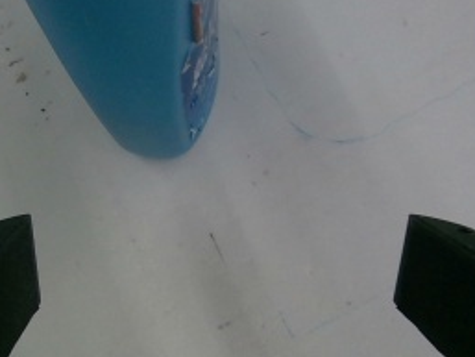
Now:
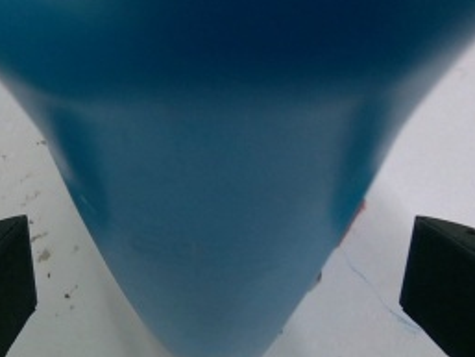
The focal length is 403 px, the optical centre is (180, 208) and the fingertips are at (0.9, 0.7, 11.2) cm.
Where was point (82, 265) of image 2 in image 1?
[54, 86]
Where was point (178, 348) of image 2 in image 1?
[130, 145]
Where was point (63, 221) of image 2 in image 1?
[36, 48]
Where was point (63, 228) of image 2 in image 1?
[36, 55]
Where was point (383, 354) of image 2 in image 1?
[281, 154]
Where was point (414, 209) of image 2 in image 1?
[320, 32]
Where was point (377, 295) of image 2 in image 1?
[284, 111]
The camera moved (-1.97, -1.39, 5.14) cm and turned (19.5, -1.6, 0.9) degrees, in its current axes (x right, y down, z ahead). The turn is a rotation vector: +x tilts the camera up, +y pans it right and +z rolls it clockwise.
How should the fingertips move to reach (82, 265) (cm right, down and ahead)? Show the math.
Same point in image 1: (54, 86)
Lens distortion: small
Without the rotation = (54, 86) rotated by (-19.5, 1.6, -0.9) degrees = (70, 229)
Parallax in y = 229 - 265 = -36 px
Pixels from centre = 229 - 208 = 21 px
Depth = (focal length * move down - pixels from centre * move ahead) / parallax = (403 * (-1.39) - 21 * 5.14) / (-36) = (-560.17 - 107.94) / (-36) = -668.11 / (-36) = 18.6 cm
Right of the camera = (x - centre x) * depth / focal length = (82 - 180) * 18.6 / 403 = -4.5 cm
Down from the camera = (y - centre y) * depth / focal length = (265 - 208) * 18.6 / 403 = 2.6 cm
Offset = (right, down, depth) - fingertips = (-4.5, 2.6, 18.6) - (0.9, 0.7, 11.2) = (-5.4, 1.9, 7.4) cm
Between the fingers? no
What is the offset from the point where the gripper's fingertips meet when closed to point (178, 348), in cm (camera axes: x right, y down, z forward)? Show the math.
Same point in image 1: (130, 145)
Lens distortion: small
Without the rotation = (130, 145) rotated by (-19.5, 1.6, -0.9) degrees = (141, 284)
Parallax in y = 284 - 348 = -64 px
Pixels from centre = 284 - 208 = 76 px
Depth = (focal length * move down - pixels from centre * move ahead) / parallax = (403 * (-1.39) - 76 * 5.14) / (-64) = (-560.17 - 390.64) / (-64) = -950.81 / (-64) = 14.9 cm
Right of the camera = (x - centre x) * depth / focal length = (178 - 180) * 14.9 / 403 = -0.1 cm
Down from the camera = (y - centre y) * depth / focal length = (348 - 208) * 14.9 / 403 = 5.2 cm
Offset = (right, down, depth) - fingertips = (-0.1, 5.2, 14.9) - (0.9, 0.7, 11.2) = (-1.0, 4.5, 3.7) cm
Between the fingers? no
